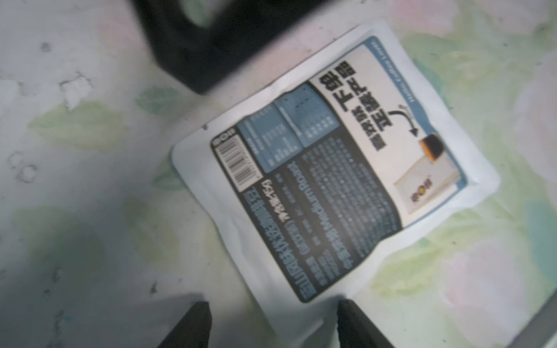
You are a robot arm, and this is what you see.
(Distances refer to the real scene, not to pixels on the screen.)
distance from the spot at pixel (352, 133) to the spot at pixel (418, 236) - 0.055 m.
the spot at pixel (418, 236) depth estimate - 0.100 m.
the spot at pixel (46, 138) depth estimate - 0.095 m.
the spot at pixel (236, 183) depth (from camera) - 0.096 m.
range the spot at pixel (236, 183) to the spot at pixel (165, 133) - 0.040 m.
the spot at pixel (197, 86) depth - 0.102 m.
